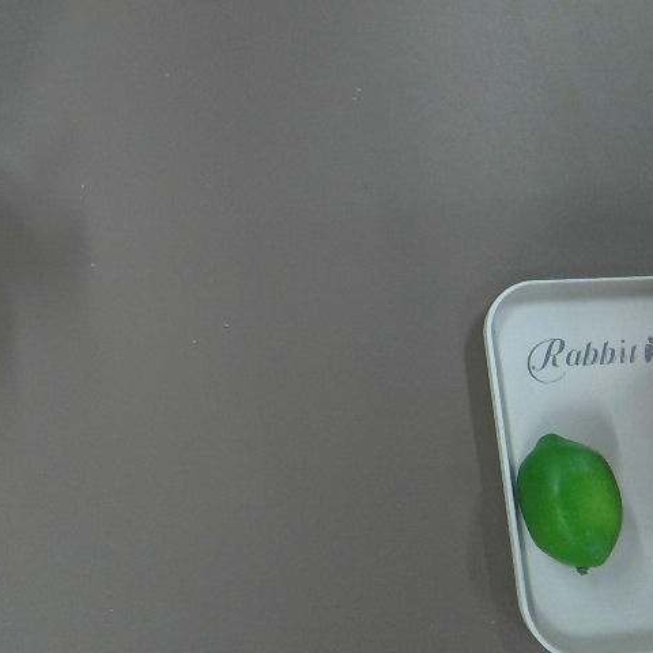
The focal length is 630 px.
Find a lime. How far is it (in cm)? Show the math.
Position in the image: (567, 495)
Opposite edges: (544, 550), (595, 452)
Size in the image = √((595 - 544)² + (550 - 452)²) = 110 px
True size ≈ 6.0 cm
Distance = focal length × true size / size in the image = 630 × 6.0 / 110 = 34.4 cm
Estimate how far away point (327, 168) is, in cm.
40.8
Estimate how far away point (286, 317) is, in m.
0.39
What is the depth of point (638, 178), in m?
0.42
